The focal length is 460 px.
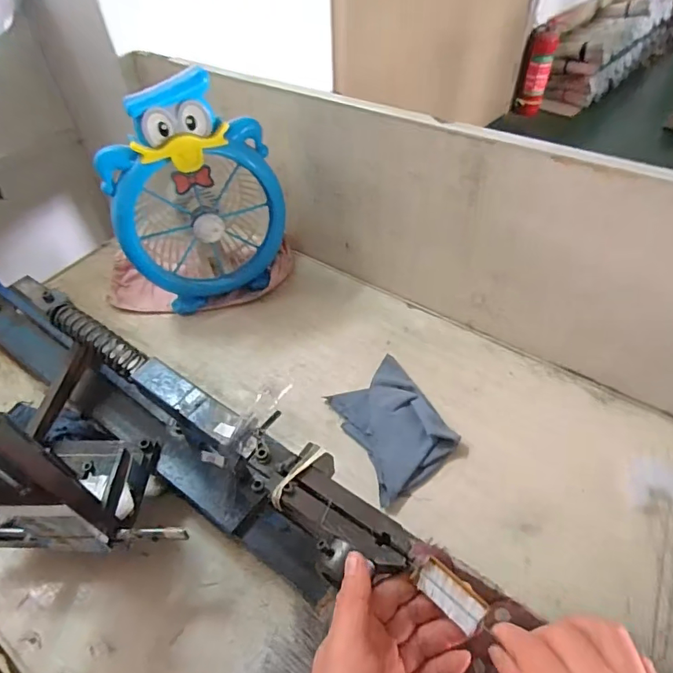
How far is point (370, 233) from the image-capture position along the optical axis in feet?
2.26

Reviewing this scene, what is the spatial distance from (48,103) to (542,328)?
3.589 feet

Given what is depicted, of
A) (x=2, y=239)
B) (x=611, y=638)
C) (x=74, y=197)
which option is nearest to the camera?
(x=611, y=638)

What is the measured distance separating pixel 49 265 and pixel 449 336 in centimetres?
104.0

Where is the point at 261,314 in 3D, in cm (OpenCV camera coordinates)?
(-11.5, -3.4, 70.7)

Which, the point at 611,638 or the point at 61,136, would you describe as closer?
the point at 611,638

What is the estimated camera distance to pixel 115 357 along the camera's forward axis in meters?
0.46

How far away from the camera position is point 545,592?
0.45 m

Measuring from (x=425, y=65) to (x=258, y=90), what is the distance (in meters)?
1.81

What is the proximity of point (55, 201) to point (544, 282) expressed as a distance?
1.11 metres

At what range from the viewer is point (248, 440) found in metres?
0.39

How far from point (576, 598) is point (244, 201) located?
68.2cm

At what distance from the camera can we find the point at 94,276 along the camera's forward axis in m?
0.77

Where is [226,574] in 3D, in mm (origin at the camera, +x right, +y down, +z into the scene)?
(-112, 243, 466)

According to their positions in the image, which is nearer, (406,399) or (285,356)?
(406,399)

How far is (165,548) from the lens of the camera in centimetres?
48.8

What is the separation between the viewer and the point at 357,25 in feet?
5.99

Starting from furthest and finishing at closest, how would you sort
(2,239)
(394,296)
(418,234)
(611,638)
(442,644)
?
(2,239) → (394,296) → (418,234) → (442,644) → (611,638)

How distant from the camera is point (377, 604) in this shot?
30.6 cm

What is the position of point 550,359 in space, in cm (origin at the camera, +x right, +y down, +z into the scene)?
(28.8, 3.2, 61.9)

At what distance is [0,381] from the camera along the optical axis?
2.169ft

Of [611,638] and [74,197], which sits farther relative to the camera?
[74,197]

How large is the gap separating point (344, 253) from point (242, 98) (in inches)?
10.62
